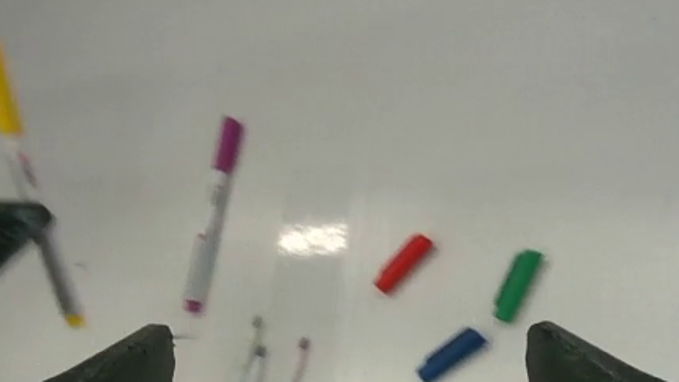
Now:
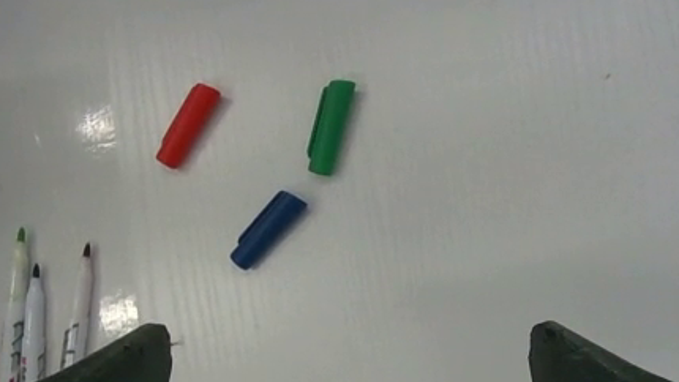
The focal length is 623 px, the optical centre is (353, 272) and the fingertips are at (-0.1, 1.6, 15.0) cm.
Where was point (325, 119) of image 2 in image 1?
[513, 278]
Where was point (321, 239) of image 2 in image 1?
[493, 372]
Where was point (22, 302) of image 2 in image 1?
[244, 372]
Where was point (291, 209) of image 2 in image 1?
[473, 343]
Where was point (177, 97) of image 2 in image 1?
[398, 240]
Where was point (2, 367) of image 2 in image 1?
out of view
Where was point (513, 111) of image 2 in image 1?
[675, 299]
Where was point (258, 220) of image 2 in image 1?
[445, 347]
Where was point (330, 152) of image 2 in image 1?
[513, 304]
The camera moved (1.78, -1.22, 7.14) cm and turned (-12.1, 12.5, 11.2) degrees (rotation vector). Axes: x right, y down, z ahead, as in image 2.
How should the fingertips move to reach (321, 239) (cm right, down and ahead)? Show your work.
Same point in image 1: (493, 372)
Lens distortion: small
Corrected for the turn = (493, 372) rotated by (12.1, -12.5, -11.2) degrees = (358, 224)
Parallax in x = 358 - 321 = 37 px
Pixels from centre = 358 - 353 = 5 px
Depth = (focal length * move right - pixels from centre * move ahead) / parallax = (623 * 1.78 - 5 * 7.14) / 37 = (1108.94 - 35.7) / 37 = 1073.24 / 37 = 29.0 cm
Right of the camera = (x - centre x) * depth / focal length = (321 - 353) * 29.0 / 623 = -1.5 cm
Down from the camera = (y - centre y) * depth / focal length = (239 - 272) * 29.0 / 623 = -1.5 cm
From the fingertips = (right, down, depth) - fingertips = (-1.5, -1.5, 29.0) - (-0.1, 1.6, 15.0) = (-1.4, -3.1, 14.0) cm
Is that point where the fingertips would close? no
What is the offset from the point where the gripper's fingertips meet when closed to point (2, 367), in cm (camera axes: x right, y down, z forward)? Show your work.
Same point in image 1: out of view, so can't triangulate
Depth ≈ 30.5 cm
Right of the camera ≈ -17.4 cm
Down from the camera ≈ 4.7 cm
From the fingertips = (right, down, depth) - fingertips = (-17.4, 4.7, 30.5) - (-0.1, 1.6, 15.0) = (-17.3, 3.1, 15.5) cm
Is that point where the fingertips would close? no
